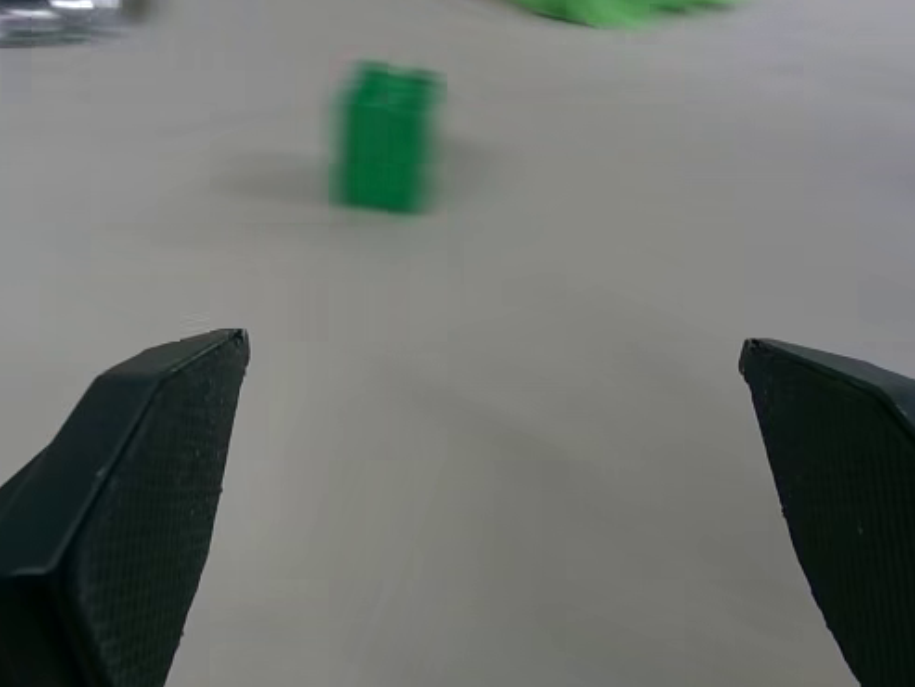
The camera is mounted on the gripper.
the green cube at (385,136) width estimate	0.033m.
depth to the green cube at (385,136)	0.245m.
